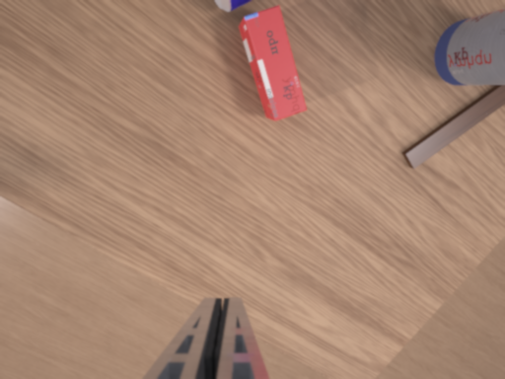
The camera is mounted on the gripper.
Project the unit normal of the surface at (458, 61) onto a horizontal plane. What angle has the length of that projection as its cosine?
0 degrees
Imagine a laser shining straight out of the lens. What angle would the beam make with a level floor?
72 degrees
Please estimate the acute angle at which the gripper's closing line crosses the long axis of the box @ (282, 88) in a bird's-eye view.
72 degrees
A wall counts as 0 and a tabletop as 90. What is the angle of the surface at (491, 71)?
0 degrees
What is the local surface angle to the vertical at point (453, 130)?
90 degrees
